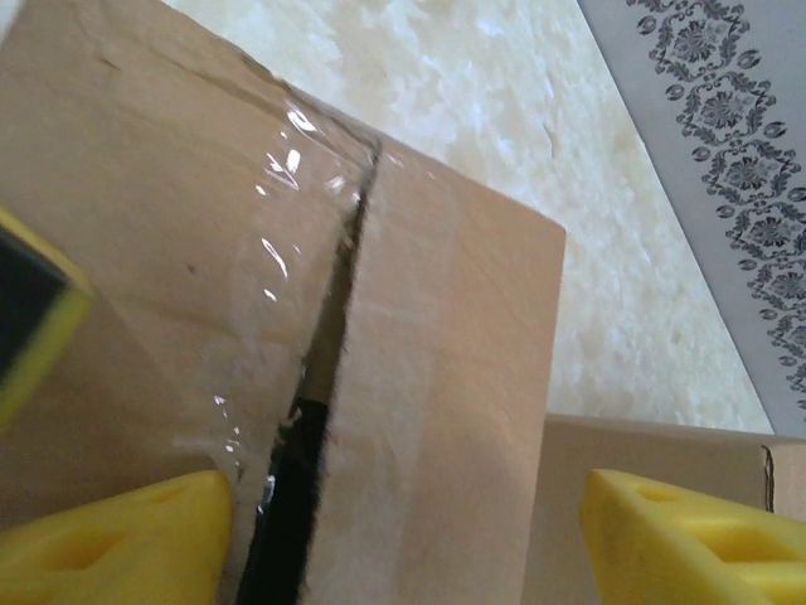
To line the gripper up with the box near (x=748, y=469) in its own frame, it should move 14.6 cm to the right and 7.9 cm down.
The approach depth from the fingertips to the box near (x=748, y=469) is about 8.8 cm.
